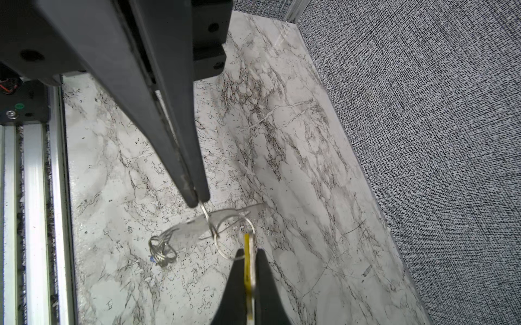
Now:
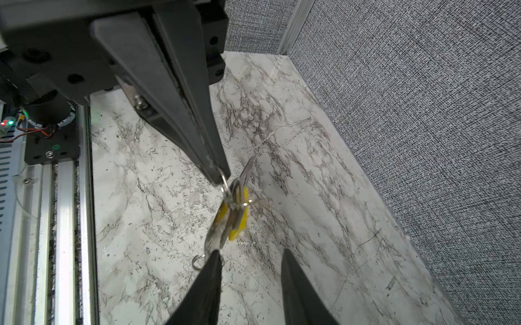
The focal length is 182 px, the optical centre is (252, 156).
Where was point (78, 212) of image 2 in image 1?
[49, 183]
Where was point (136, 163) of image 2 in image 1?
[118, 133]
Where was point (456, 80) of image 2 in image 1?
[472, 79]
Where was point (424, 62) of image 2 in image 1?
[443, 54]
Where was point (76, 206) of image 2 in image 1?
[48, 177]
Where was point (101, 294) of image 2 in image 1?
[78, 272]
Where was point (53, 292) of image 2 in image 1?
[24, 267]
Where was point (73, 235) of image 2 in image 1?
[44, 209]
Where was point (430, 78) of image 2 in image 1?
[446, 73]
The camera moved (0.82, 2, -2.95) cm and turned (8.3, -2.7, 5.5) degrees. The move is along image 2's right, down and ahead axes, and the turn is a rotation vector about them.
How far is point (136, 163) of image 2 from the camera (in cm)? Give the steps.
In image 1: (118, 133)
Lens distortion: small
With the camera's turn undone = (118, 133) rotated by (-8.3, 2.7, -5.5) degrees = (131, 172)
Parallax in y = 172 - 163 = 9 px, too small to triangulate
Estimated depth ~ 38.4 cm
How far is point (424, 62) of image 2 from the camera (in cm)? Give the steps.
In image 1: (443, 54)
Lens distortion: small, but non-square pixels can throw off triangulation
Estimated depth ~ 47.0 cm
